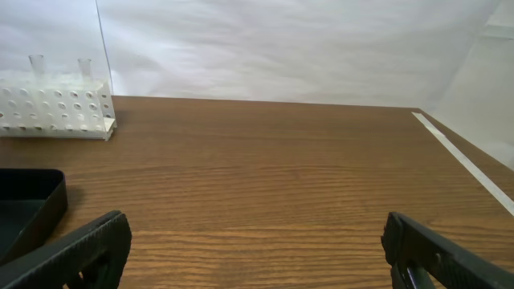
Question: Is the black tray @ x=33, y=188 less than 200 mm from where the fingers end? Answer yes or no.
Answer: no

